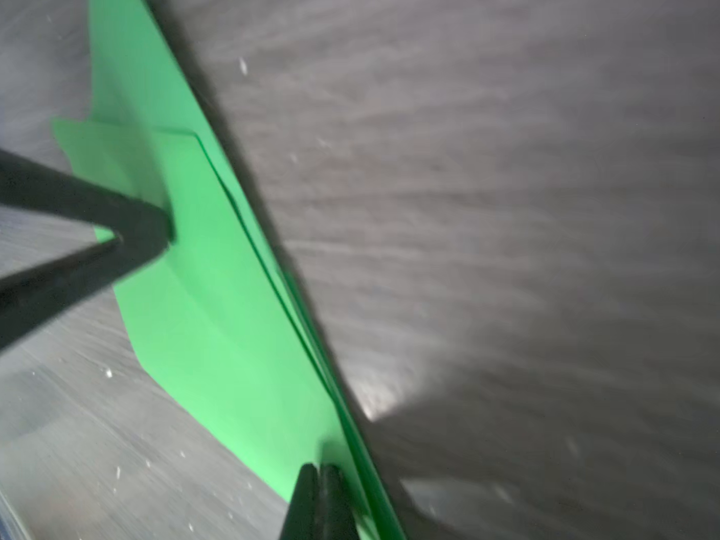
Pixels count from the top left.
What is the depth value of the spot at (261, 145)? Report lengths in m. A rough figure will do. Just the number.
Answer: 0.09
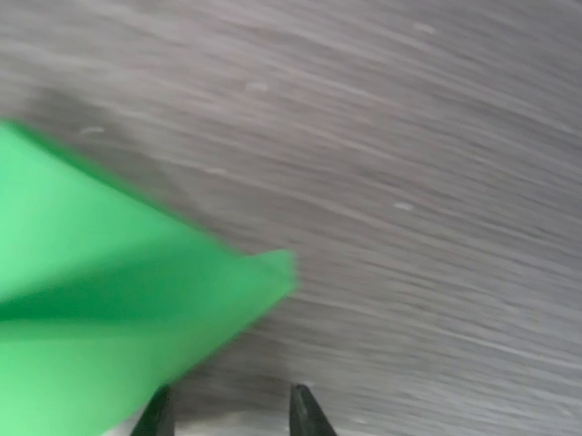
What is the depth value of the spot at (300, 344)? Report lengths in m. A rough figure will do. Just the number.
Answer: 0.10
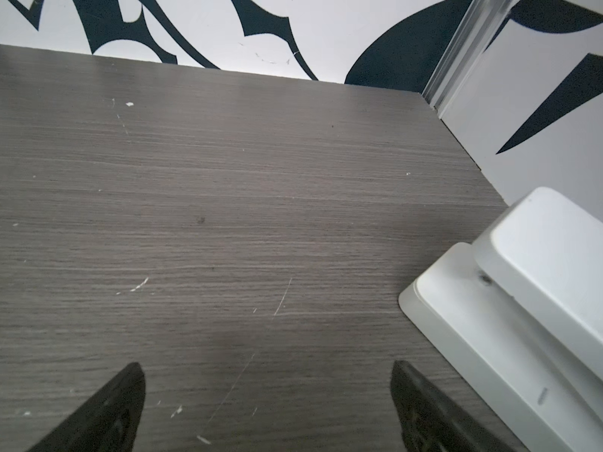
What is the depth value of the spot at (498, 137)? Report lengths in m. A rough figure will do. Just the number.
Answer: 0.38
